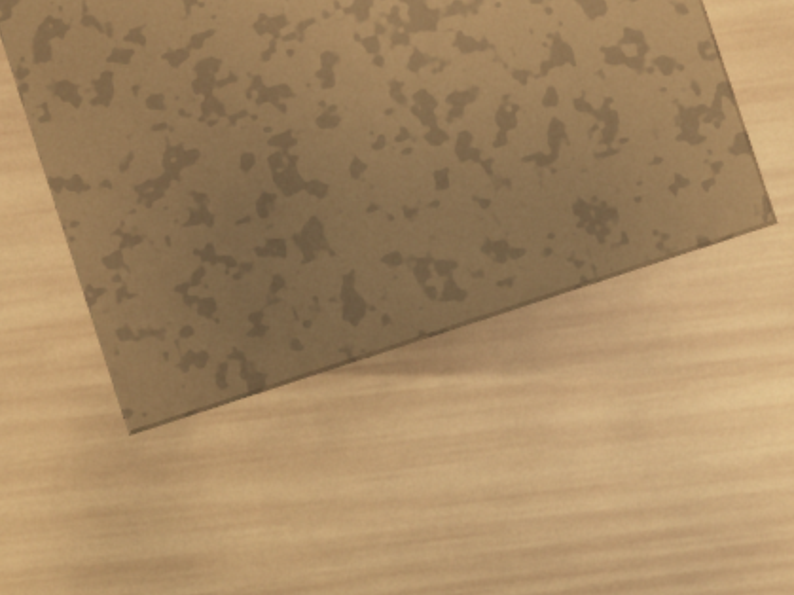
How far do I need to slide sideways to line up with the spot at pixel column 415, row 359? No need to be exact. -> 0.01 m to the right
In the end effector frame, what up/down move lines me up with the box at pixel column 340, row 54? No need to be exact. -> 0.04 m up
Given the gripper's current pointing direction, how far ahead of the fingertips is the box? No need to be exact. -> 0.06 m
How far must you still advance to be level with the spot at pixel column 415, row 359? No need to be exact. -> 0.11 m
Going 0.02 m along the direction the fingers point: short of the spot at pixel column 112, row 338 still? -> yep
